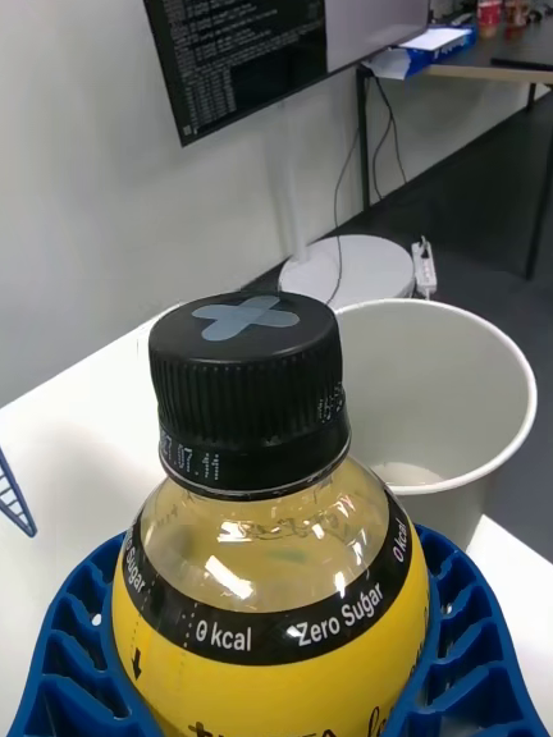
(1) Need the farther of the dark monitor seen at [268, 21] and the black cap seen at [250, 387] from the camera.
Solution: The dark monitor
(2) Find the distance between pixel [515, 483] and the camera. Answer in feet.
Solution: ~4.3 feet
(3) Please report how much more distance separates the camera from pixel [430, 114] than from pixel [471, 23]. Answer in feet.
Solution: ~2.0 feet
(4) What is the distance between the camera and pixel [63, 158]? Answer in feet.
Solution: ~4.8 feet
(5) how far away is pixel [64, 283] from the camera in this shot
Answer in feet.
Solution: ~5.4 feet
